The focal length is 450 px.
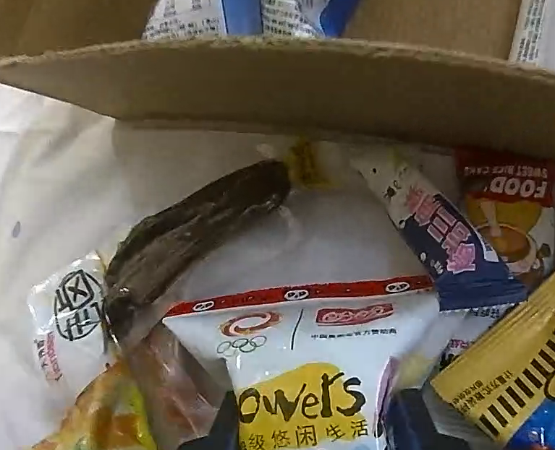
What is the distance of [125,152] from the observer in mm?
218

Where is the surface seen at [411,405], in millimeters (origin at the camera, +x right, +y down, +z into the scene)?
(32, 43, 96)

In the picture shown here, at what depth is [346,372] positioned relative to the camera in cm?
10.3

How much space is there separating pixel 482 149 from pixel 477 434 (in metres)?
0.097

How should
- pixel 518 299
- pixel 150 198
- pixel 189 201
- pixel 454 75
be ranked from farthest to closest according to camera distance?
pixel 150 198 > pixel 189 201 > pixel 518 299 > pixel 454 75

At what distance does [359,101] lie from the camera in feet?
0.416

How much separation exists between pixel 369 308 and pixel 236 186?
0.078m

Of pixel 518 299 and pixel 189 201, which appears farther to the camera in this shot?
pixel 189 201

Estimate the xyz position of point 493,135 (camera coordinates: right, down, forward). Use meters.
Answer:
(0.066, -0.030, 0.125)

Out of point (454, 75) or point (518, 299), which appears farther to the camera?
point (518, 299)

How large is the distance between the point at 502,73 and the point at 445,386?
0.089 m

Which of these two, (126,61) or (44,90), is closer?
(126,61)

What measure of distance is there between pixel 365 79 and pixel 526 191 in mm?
74

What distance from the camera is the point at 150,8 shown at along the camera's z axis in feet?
0.760

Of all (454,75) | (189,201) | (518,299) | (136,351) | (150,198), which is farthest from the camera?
(150,198)

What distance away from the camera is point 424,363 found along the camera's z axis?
11.6 cm

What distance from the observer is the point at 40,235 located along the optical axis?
0.717 feet

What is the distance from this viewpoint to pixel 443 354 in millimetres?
121

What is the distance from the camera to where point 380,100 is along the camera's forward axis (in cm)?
12.1

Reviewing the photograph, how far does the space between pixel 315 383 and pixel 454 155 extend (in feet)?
0.328

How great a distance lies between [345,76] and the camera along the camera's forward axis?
109 mm

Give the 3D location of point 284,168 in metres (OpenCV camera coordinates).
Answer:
(0.003, -0.023, 0.177)

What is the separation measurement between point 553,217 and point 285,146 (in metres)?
0.108
